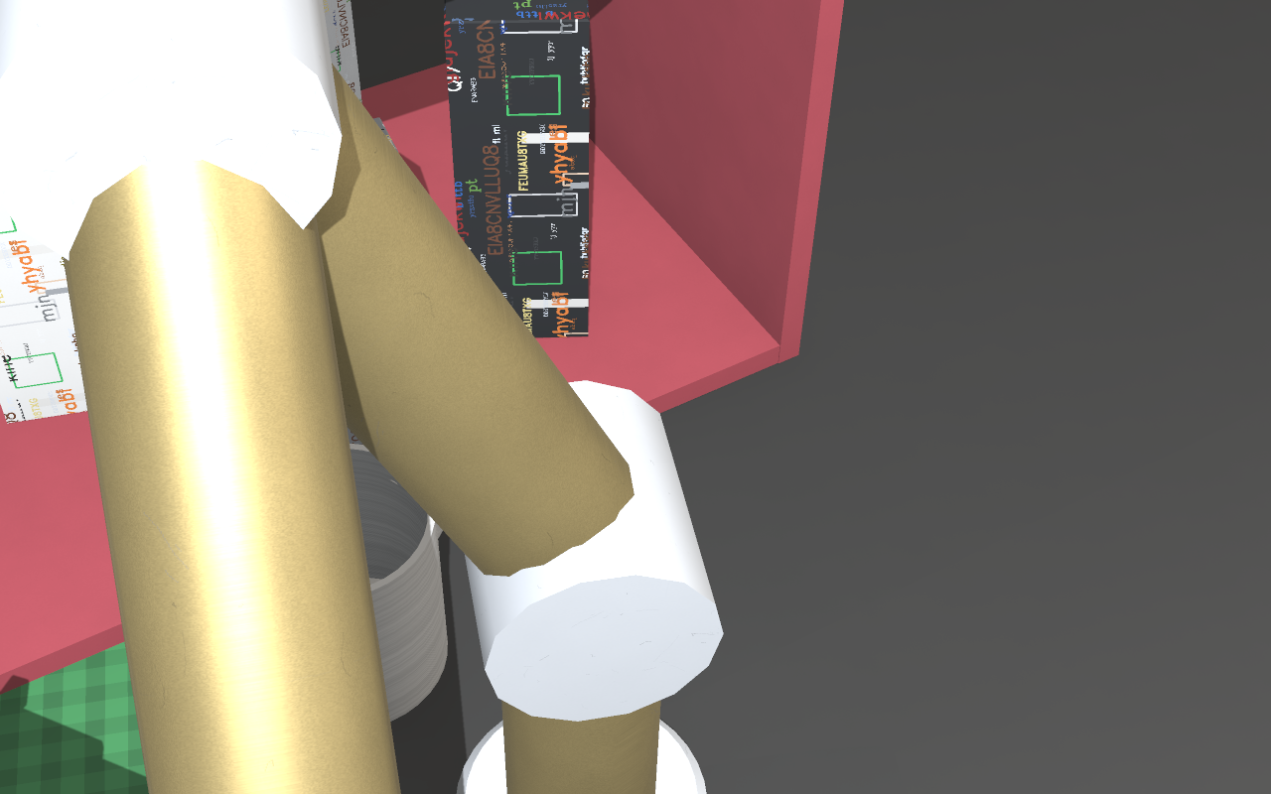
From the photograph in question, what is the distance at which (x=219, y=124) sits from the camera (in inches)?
14.72

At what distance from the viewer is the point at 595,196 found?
3.170 ft

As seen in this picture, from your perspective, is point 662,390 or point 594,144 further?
point 594,144

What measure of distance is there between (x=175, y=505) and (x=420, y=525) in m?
0.36

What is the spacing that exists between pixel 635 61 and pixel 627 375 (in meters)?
0.17

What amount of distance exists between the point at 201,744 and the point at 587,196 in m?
0.47

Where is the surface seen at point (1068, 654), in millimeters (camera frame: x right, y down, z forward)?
(193, 115, 778)

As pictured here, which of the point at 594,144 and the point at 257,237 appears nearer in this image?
the point at 257,237

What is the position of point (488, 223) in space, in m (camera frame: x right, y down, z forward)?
(-0.070, -0.082, 0.830)

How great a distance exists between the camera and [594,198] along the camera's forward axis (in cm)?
96.4

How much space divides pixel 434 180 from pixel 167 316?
1.972 feet

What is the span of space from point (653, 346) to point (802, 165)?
0.13m

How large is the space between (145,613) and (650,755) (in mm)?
284

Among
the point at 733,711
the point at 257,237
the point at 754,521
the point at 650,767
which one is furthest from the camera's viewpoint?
the point at 754,521

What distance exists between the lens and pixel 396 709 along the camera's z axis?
742 mm

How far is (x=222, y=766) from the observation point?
0.39m

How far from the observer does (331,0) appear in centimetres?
90.7

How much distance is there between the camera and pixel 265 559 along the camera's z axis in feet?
1.27

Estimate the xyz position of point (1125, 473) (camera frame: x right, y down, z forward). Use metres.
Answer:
(0.239, 0.038, 0.852)

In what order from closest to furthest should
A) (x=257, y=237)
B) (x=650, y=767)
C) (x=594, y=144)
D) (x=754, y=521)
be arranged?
(x=257, y=237)
(x=650, y=767)
(x=754, y=521)
(x=594, y=144)

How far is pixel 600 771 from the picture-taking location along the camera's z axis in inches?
24.35

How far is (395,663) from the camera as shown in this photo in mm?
720
